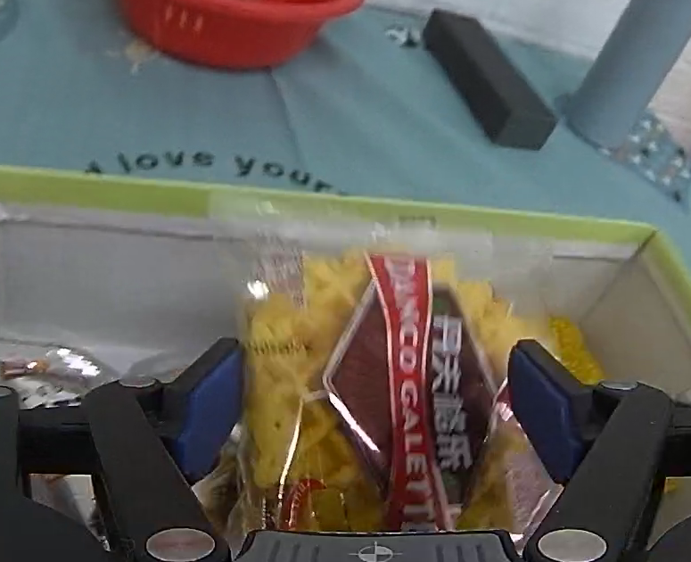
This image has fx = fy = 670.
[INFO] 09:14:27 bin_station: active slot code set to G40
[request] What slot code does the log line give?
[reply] The active slot code is G40.
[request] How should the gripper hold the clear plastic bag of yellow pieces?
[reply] Gently, by both sides, without crushing it.
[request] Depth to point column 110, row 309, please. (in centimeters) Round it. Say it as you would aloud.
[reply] twenty-three centimetres
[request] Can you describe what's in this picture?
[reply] A gripper with dark blue pads is around a clear bag of yellow pasta-like pieces in an open box with a green rim, with a red plastic basin, a dark bar and a blue-grey cylinder on the cloth behind it.
